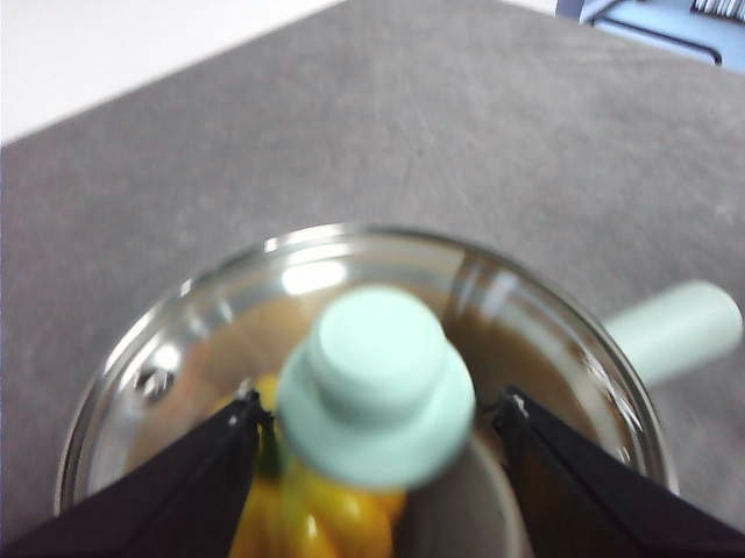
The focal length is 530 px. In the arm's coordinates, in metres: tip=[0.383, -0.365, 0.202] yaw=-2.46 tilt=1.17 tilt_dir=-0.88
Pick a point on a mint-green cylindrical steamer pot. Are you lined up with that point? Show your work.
Mint-green cylindrical steamer pot: pixel (231, 324)
Spot straight below the gripper: (385, 406)
Gap right in the image ~ -0.052 m
Gap up in the image ~ 0.050 m
Image right, in the arm's axes = (cos(yaw), sin(yaw)) = (cos(-2.46), sin(-2.46)) = (-0.777, -0.630)
Image up, in the arm's axes = (-sin(yaw), cos(yaw)) = (0.630, -0.777)
Move = gap right * image right + gap up * image up = -0.052 * (-0.777, -0.630) + 0.050 * (0.630, -0.777) = (0.072, -0.006) m
Goal = tip + move = (0.383, -0.365) + (0.072, -0.006) = (0.455, -0.371) m
Length of the move = sqrt(0.072**2 + (-0.006)**2) = 0.072 m
Lined up (within 0.02 m)? 0.072 >= 0.02, so no
